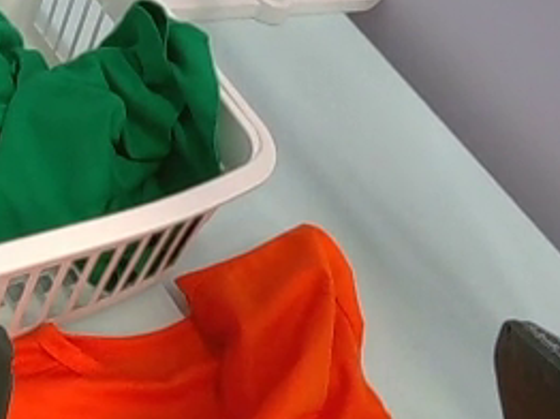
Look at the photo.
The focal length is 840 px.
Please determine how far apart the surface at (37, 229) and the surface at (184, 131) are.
roughly 14 centimetres

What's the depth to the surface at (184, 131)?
The camera is 59 centimetres from the surface at (184, 131).

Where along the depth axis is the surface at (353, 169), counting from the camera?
Somewhere near 85 centimetres.

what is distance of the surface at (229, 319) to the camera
Roughly 59 centimetres from the viewpoint.

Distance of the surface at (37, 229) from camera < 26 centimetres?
no

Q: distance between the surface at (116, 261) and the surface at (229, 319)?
Roughly 10 centimetres.

